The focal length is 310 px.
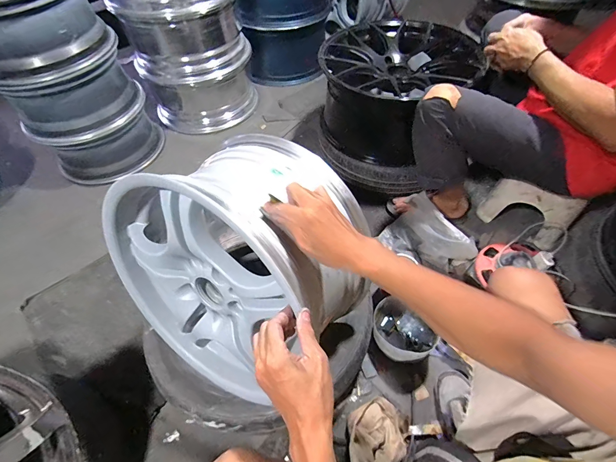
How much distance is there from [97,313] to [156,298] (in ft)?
1.25

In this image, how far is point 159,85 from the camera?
4.149 feet

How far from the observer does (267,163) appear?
1.825 ft

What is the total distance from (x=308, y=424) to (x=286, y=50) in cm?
151.6

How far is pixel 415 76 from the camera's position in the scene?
92.4 cm

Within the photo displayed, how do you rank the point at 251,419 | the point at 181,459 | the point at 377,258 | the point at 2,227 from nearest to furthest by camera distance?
the point at 377,258, the point at 251,419, the point at 181,459, the point at 2,227

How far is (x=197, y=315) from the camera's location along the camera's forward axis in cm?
69.6

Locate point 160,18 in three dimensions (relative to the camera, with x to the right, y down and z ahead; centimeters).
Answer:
(-51.2, -73.8, 109.1)

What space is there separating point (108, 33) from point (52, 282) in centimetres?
83.4

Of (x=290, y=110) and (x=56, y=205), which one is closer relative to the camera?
(x=56, y=205)

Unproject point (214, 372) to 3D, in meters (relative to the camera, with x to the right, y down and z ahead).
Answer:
(-0.200, 0.302, 0.672)

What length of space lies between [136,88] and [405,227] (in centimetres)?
109.9

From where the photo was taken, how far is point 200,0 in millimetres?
1088

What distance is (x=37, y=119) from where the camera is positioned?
1037 mm

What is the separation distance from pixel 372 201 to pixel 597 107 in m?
0.64

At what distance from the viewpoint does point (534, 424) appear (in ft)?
1.38

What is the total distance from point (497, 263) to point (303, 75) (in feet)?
3.95

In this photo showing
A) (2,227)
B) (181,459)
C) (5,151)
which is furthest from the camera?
(5,151)

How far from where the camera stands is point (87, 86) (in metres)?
1.05

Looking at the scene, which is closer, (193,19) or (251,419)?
(251,419)

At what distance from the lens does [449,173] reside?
85.4 centimetres

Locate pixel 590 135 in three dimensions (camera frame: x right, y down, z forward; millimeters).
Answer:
(601, -204, 667)
